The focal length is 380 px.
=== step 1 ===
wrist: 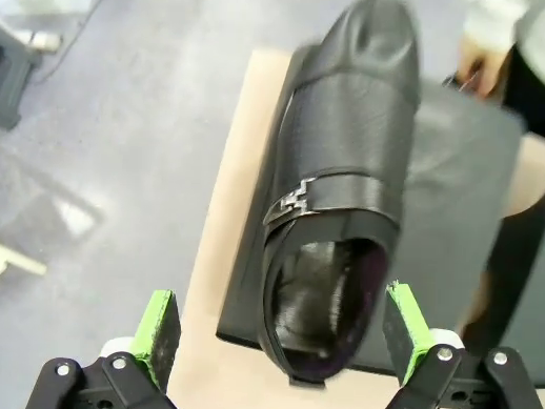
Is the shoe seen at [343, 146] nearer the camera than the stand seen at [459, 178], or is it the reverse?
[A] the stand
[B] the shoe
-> B
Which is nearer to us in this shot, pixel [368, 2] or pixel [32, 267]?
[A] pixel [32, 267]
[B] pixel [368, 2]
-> B
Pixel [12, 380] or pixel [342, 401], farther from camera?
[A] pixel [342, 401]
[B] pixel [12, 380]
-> B
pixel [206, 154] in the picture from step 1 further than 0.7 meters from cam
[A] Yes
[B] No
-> A
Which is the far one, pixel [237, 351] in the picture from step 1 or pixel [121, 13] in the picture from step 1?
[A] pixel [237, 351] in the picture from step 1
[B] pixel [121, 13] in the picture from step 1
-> B
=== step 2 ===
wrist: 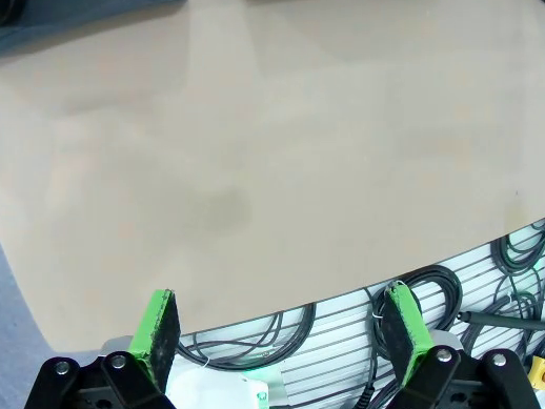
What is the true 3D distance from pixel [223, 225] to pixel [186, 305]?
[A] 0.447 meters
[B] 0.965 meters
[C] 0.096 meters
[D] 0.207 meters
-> C
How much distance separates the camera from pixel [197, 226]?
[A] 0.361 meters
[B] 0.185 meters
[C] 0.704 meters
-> A
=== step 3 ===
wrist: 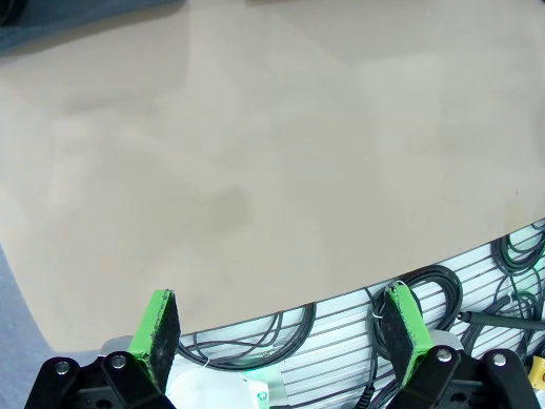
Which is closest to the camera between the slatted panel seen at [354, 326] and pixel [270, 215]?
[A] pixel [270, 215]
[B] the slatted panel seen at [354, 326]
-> A
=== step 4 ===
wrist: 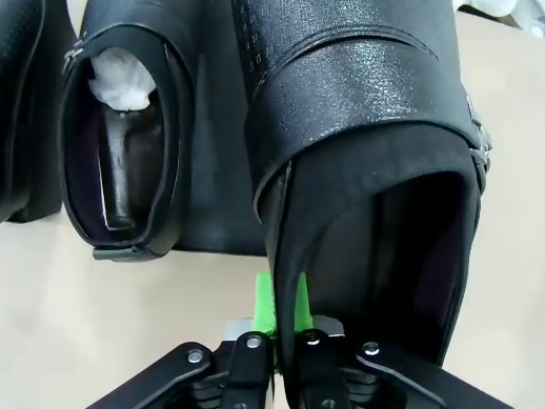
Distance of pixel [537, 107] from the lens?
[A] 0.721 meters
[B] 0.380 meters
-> B
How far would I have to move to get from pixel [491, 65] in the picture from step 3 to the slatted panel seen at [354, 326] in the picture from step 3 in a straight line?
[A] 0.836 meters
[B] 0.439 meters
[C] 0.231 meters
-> B
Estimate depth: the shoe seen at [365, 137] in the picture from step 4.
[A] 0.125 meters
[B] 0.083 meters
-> B
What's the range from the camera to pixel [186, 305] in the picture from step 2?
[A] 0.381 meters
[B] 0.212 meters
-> A
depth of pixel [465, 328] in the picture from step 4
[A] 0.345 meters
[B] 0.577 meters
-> A
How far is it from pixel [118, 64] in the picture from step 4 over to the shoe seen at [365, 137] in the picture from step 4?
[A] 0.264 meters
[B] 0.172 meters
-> B
